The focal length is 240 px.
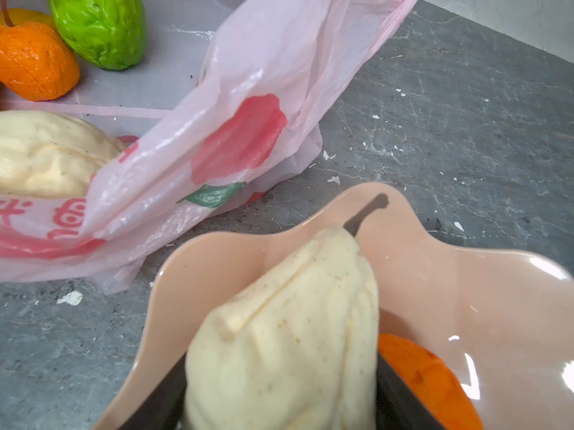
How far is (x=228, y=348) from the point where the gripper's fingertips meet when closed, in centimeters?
3.7

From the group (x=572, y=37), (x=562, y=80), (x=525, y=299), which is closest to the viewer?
(x=525, y=299)

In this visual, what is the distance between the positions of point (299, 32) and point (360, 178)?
0.143 meters

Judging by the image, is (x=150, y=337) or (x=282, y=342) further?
(x=150, y=337)

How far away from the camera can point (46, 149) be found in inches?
4.65

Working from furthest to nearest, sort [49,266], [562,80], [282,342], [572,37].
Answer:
[572,37]
[562,80]
[49,266]
[282,342]

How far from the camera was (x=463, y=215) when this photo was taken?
0.698 ft

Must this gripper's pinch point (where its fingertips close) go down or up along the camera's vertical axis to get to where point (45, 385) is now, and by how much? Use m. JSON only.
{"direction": "down", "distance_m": 0.035}

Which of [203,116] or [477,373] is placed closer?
[203,116]

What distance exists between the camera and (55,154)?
11.9cm

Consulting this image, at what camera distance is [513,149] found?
0.842 ft

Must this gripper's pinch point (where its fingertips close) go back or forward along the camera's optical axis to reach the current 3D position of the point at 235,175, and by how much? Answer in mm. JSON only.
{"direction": "forward", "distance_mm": 18}

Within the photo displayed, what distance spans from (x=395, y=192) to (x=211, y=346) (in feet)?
0.349

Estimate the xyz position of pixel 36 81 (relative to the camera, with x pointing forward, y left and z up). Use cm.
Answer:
(17.8, 18.8, 9.4)

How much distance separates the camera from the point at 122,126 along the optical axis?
0.655ft

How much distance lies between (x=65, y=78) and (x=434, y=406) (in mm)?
303

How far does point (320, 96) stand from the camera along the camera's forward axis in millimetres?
133

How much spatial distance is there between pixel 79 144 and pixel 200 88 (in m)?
0.095

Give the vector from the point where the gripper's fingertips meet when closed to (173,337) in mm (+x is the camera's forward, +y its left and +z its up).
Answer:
(3, 44, 4)

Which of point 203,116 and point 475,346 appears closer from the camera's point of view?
point 203,116

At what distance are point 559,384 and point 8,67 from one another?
379 mm

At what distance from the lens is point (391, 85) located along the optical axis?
0.892ft

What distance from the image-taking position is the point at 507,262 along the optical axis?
4.88 inches

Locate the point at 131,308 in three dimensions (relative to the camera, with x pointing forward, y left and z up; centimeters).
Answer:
(14.8, 9.7, -5.4)

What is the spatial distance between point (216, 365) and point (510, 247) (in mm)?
253

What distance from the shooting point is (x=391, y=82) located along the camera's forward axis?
273 mm

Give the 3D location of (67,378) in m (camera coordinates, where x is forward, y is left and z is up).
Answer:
(0.130, 0.120, -0.084)
